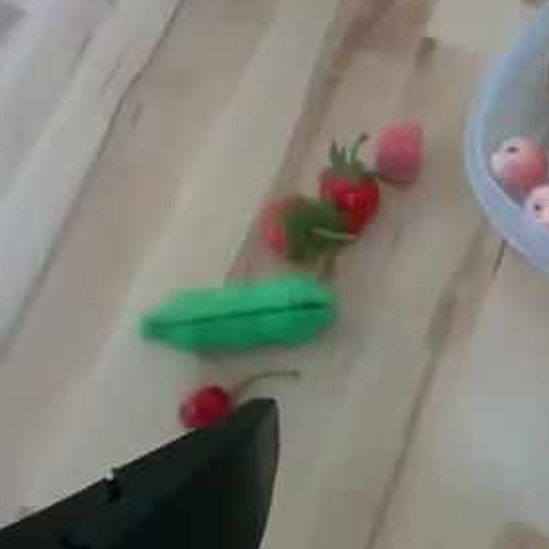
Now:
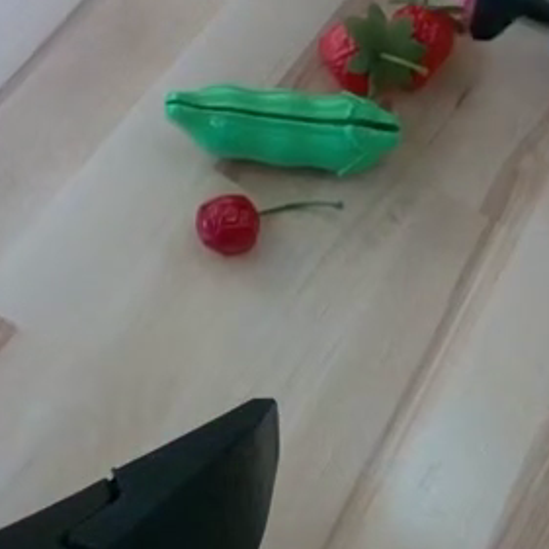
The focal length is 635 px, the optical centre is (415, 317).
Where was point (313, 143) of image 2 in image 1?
[264, 328]
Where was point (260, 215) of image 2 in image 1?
[232, 394]
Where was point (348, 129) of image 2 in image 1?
[289, 315]
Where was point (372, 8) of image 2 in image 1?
[295, 192]
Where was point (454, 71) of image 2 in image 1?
[385, 215]
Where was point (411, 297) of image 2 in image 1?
[371, 440]
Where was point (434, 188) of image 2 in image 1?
[380, 333]
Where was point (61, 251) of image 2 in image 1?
[85, 452]
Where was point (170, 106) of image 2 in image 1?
[142, 326]
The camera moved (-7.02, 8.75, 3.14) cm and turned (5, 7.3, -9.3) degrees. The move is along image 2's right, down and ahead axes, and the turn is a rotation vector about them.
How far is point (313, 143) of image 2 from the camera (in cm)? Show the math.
In image 1: (264, 328)
Lens distortion: small
Corrected for the turn = (264, 328) rotated by (-5, -7.3, 9.3) degrees = (171, 353)
Shift in y = 353 − 143 = 210 px
Pixels from centre = 353 − 317 = 36 px
Depth = (focal length × move down − pixels from centre × move ahead) ÷ shift = (635 × 8.75 − 36 × 3.14) ÷ 210 = (5556.25 − 113.04) ÷ 210 = 5443.21 ÷ 210 = 25.9 cm
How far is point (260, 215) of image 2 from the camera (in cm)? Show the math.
In image 1: (232, 394)
Lens distortion: small
Corrected for the turn = (232, 394) rotated by (-5, -7.3, 9.3) degrees = (122, 416)
Shift in y = 416 − 215 = 201 px
Pixels from centre = 416 − 317 = 99 px
Depth = (focal length × move down − pixels from centre × move ahead) ÷ shift = (635 × 8.75 − 99 × 3.14) ÷ 201 = (5556.25 − 310.86) ÷ 201 = 5245.39 ÷ 201 = 26.1 cm
